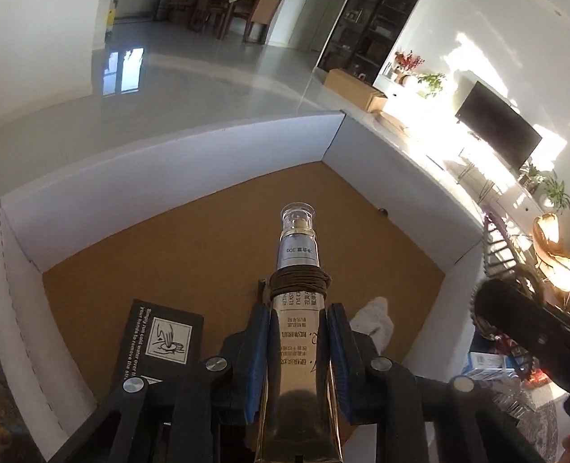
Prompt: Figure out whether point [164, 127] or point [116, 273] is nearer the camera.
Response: point [116, 273]

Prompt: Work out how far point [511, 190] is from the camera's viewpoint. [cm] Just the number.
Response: 201.2

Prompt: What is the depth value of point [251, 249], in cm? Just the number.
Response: 29.3

